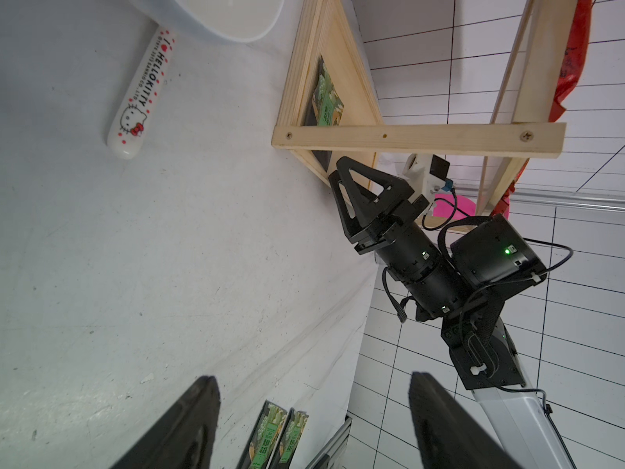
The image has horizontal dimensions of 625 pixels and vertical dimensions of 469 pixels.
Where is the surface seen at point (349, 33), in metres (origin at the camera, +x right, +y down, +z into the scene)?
(0.046, -0.237, 0.335)

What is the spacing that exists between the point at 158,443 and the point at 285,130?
9.86 inches

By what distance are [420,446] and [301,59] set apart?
0.304m

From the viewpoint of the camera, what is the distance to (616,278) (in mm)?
650

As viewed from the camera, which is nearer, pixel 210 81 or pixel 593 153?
pixel 210 81

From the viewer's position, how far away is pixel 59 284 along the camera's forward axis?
13.6cm

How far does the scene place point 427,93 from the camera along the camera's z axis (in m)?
0.524

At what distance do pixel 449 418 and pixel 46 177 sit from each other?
189 millimetres

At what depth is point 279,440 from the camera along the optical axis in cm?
39.5

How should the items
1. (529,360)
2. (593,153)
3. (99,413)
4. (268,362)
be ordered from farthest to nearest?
(529,360) > (593,153) > (268,362) > (99,413)

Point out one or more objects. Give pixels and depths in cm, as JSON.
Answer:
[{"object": "Hello Kitty spoon", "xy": [140, 101], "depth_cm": 15.4}]

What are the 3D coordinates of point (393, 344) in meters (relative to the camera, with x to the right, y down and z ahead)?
(0.243, 0.308, 0.795)

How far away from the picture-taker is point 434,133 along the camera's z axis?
20.2cm

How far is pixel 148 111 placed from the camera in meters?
0.158

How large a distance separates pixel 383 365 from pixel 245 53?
80.7cm

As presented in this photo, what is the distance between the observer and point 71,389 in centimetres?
14.8

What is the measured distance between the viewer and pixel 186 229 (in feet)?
0.657

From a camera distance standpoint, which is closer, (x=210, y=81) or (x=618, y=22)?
(x=210, y=81)
